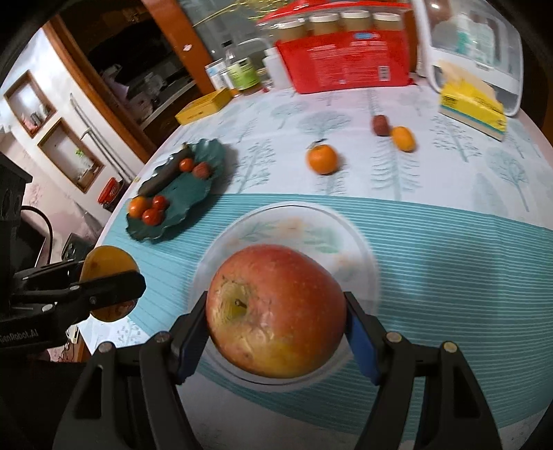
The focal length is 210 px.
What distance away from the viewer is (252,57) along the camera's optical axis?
17.98 inches

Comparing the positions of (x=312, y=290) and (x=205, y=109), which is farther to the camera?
(x=205, y=109)

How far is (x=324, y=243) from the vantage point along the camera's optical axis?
207mm

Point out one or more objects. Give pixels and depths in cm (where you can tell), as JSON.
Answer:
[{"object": "clear printed plate", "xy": [297, 222]}, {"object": "red apple", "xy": [277, 315], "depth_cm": 7.0}]

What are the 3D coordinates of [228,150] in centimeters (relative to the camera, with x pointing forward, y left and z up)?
(37.1, 9.3, 16.7)

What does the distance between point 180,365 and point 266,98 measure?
1.902ft

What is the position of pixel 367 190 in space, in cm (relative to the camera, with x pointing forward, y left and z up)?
(22.0, -10.2, 5.4)

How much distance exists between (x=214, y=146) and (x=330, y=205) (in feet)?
0.855

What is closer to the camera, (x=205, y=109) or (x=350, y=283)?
(x=350, y=283)

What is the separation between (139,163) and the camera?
3.873 ft

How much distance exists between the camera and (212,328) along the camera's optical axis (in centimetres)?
8.4

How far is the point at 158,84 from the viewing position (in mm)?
1149

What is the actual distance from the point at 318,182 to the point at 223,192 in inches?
5.61

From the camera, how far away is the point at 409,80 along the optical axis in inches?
12.34

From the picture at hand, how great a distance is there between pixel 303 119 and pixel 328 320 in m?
0.368

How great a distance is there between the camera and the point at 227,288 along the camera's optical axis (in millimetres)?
86

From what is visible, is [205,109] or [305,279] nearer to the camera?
[305,279]

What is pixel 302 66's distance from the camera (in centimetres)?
33.7
